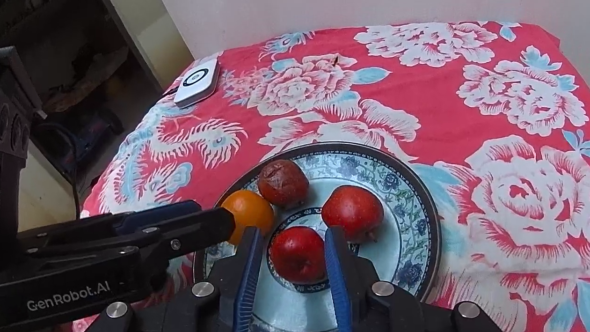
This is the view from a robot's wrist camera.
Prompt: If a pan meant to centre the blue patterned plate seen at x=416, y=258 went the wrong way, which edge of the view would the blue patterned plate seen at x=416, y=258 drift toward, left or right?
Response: right

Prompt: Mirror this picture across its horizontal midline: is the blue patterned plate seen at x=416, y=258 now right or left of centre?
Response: right

